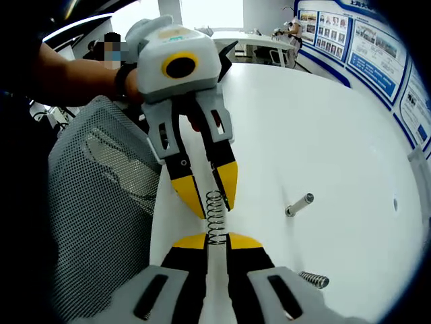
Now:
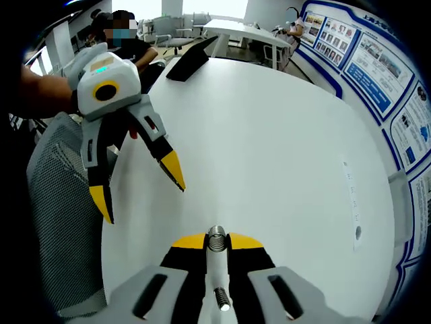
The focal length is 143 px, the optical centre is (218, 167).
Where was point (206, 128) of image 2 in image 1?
[255, 119]
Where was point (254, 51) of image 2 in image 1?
[262, 57]
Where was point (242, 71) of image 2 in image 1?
[266, 73]
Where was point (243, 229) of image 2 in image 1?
[313, 205]
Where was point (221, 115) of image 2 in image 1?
[265, 108]
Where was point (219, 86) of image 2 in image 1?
[253, 85]
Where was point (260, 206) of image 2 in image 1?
[321, 182]
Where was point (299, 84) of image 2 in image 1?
[316, 80]
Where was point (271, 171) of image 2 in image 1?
[321, 152]
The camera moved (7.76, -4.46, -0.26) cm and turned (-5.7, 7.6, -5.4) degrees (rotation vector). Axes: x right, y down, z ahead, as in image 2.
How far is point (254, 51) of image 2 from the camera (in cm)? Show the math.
Same point in image 1: (262, 57)
Lens distortion: too large to triangulate
Estimated depth ≈ 167.6 cm
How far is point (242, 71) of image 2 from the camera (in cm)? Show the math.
Same point in image 1: (266, 73)
Lens distortion: too large to triangulate
Estimated depth ≈ 43.6 cm
